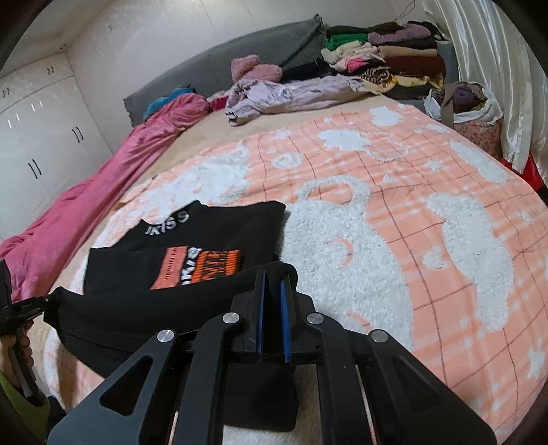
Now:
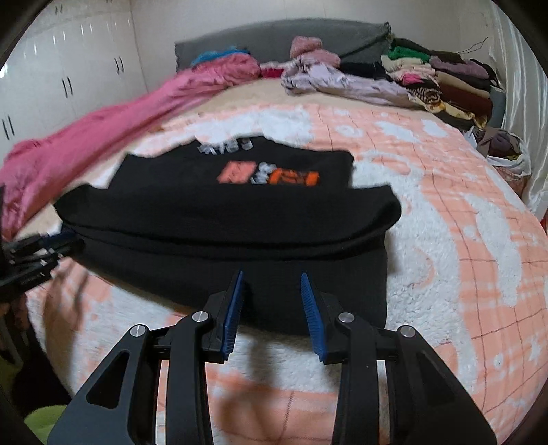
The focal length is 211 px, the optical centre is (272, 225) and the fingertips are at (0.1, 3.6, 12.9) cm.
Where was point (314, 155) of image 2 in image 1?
[241, 217]
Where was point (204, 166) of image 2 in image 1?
[151, 252]
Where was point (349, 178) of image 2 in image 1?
[279, 235]
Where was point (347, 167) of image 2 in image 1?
[276, 223]
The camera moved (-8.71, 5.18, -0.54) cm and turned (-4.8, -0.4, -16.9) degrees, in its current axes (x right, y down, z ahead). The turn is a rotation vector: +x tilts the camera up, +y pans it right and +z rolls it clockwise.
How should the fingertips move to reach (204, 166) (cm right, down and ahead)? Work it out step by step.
Same point in image 1: (151, 252)
Lens distortion: too large to triangulate
Estimated depth ≈ 28.6 cm
Right of the camera ≈ -9.8 cm
Down from the camera ≈ -8.6 cm
From the fingertips = (right, down, depth) − fingertips = (-9.8, -8.6, 28.6) − (0.1, 3.6, 12.9) = (-9.9, -12.2, 15.7) cm
If I closed now, would that point be between the fingertips? no
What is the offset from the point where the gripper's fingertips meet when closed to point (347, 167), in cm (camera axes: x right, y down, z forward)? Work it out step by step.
Same point in image 1: (276, 223)
Lens distortion: too large to triangulate
Estimated depth ≈ 23.9 cm
Right of the camera ≈ 9.2 cm
Down from the camera ≈ -7.0 cm
From the fingertips = (right, down, depth) − fingertips = (9.2, -7.0, 23.9) − (0.1, 3.6, 12.9) = (9.1, -10.6, 11.0) cm
If I closed now, would that point be between the fingertips? no
